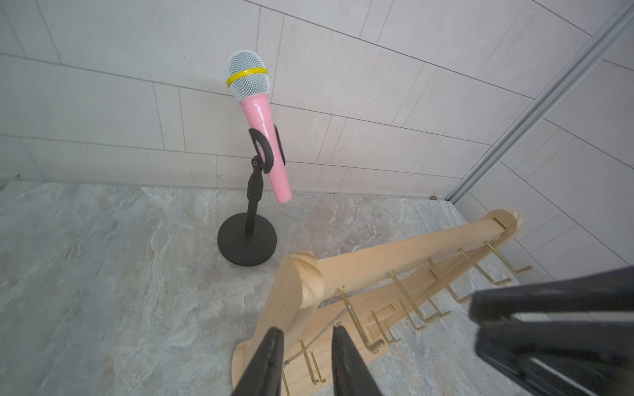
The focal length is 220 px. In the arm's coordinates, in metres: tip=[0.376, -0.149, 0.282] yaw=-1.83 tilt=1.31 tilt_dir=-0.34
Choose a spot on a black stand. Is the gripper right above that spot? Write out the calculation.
Black stand: at (247, 238)
Spot straight below the gripper: below the picture
Offset right in the picture ≈ -0.048 m
Offset up in the picture ≈ 0.236 m
Picture right, in the arm's axes = (cos(yaw), sin(yaw)) = (cos(-1.83), sin(-1.83)) = (-0.256, -0.967)
Picture up, in the arm's axes = (-sin(yaw), cos(yaw)) = (0.967, -0.256)
Move = offset right × picture right + offset up × picture up = -0.048 × (-0.256, -0.967) + 0.236 × (0.967, -0.256) = (0.240, -0.014) m
Target = tip + move = (0.376, -0.149) + (0.240, -0.014) = (0.616, -0.163) m
Length of the move = √(0.240² + (-0.014)²) = 0.240 m
Lined up (within 0.02 m)? 0.240 ≥ 0.02, so no
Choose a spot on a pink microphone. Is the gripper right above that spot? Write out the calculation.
Pink microphone: at (247, 77)
Spot straight below the gripper: below the picture
Offset right in the picture ≈ -0.073 m
Offset up in the picture ≈ 0.241 m
Picture right, in the arm's axes = (cos(yaw), sin(yaw)) = (cos(-1.83), sin(-1.83)) = (-0.256, -0.967)
Picture up, in the arm's axes = (-sin(yaw), cos(yaw)) = (0.967, -0.256)
Move = offset right × picture right + offset up × picture up = -0.073 × (-0.256, -0.967) + 0.241 × (0.967, -0.256) = (0.252, 0.009) m
Target = tip + move = (0.376, -0.149) + (0.252, 0.009) = (0.628, -0.140) m
Length of the move = √(0.252² + 0.009²) = 0.252 m
Lined up (within 0.02 m)? 0.252 ≥ 0.02, so no
